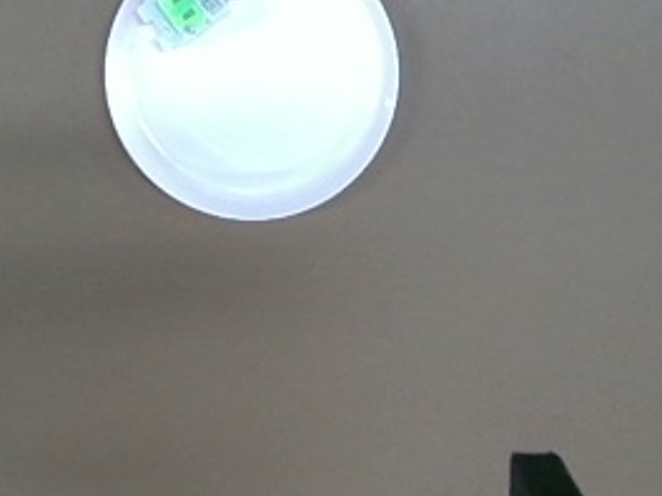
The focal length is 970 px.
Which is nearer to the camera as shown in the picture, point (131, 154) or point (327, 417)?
point (131, 154)

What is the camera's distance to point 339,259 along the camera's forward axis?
2.115 feet

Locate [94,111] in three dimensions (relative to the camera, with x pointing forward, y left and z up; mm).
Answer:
(616, 153, 88)

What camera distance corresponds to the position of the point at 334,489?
2.243ft

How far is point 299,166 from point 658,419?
295mm

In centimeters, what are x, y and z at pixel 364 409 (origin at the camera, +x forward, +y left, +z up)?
(67.0, -2.2, -10.6)

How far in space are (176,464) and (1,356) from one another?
139mm

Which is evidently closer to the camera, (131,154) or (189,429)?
(131,154)

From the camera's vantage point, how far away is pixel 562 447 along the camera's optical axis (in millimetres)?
681

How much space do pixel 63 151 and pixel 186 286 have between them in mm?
120

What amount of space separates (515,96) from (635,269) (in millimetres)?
140

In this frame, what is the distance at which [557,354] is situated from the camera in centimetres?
66.5

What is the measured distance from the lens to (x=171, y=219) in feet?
2.08

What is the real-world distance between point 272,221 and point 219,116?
0.08 meters

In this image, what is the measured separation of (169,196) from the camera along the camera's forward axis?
24.83 inches

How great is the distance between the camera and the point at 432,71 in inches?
24.25

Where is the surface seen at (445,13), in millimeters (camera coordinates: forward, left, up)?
(607, -72, 149)

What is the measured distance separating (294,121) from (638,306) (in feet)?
0.85

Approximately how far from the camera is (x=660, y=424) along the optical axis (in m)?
0.68

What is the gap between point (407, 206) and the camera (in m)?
0.64
